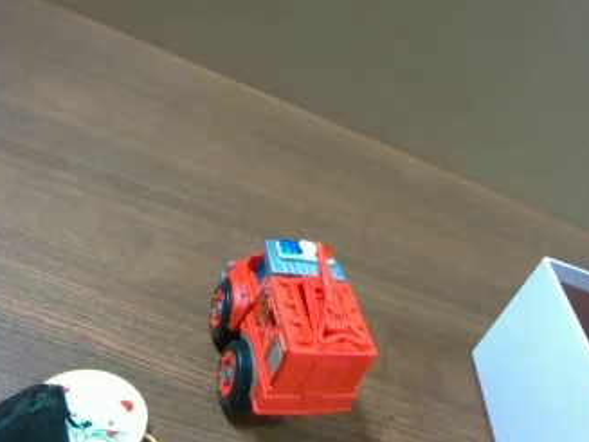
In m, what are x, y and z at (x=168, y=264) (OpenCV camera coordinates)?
(-0.075, 0.026, 0.365)

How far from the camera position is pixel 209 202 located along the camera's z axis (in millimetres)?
431

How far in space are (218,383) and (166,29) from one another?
0.415 metres

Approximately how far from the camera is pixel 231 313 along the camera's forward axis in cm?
30.9

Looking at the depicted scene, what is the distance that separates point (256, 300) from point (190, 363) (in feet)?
0.175

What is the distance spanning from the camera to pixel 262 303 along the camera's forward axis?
28.4 centimetres

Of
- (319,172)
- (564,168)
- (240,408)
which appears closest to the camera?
(240,408)

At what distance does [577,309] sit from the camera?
36.5cm

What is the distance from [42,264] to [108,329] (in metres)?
0.055

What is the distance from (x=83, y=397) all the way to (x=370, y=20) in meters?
0.433

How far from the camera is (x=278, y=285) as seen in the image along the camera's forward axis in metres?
0.279

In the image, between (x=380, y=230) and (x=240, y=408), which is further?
(x=380, y=230)

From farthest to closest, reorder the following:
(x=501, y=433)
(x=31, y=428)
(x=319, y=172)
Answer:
1. (x=319, y=172)
2. (x=501, y=433)
3. (x=31, y=428)

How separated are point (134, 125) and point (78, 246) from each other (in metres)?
0.156

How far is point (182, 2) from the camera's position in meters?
0.584

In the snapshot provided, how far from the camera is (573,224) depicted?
644mm

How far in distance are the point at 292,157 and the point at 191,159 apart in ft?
0.328

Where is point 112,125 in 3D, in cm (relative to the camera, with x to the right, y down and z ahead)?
(-14.0, -7.4, 46.7)

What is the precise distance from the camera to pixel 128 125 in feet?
1.557

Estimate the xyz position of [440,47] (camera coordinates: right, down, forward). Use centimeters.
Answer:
(14.4, -17.1, 56.2)

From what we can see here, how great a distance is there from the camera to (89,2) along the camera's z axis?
602 mm

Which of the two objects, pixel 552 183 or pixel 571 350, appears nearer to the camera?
pixel 571 350

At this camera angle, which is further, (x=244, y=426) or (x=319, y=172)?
(x=319, y=172)
